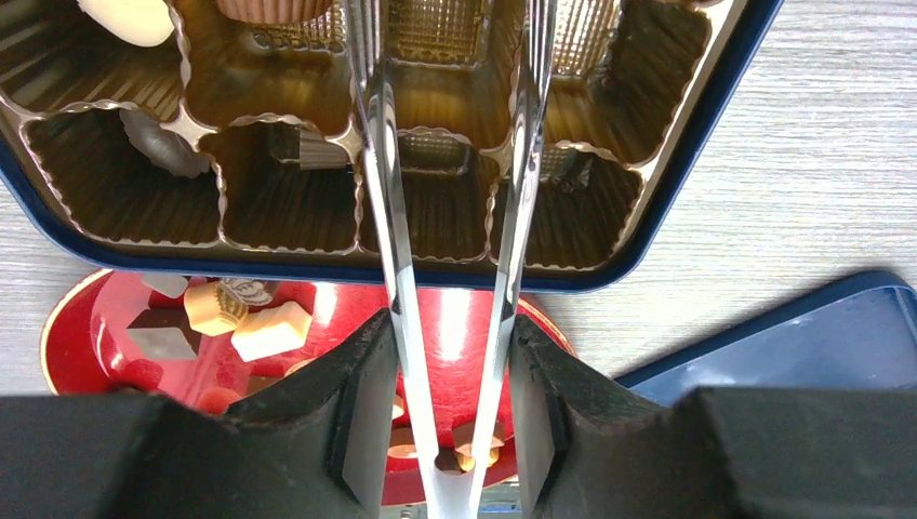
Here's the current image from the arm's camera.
(1) Suppose a check flags an error unless the dark blue lid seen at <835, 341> sits right of the gripper from the camera's view. Would the check pass?
Solution: Yes
(2) Is the dark blue lid less or more of a hazard to an arm working on the left side of the view than to one on the right?
Solution: Less
(3) In a horizontally flipped, selfie-style version of this photo, is the red plate seen at <93, 362> on the right or left?
Solution: Right
(4) If the red plate seen at <93, 362> is the target, which direction of camera turn would correct the aim, left or right?
Solution: Left
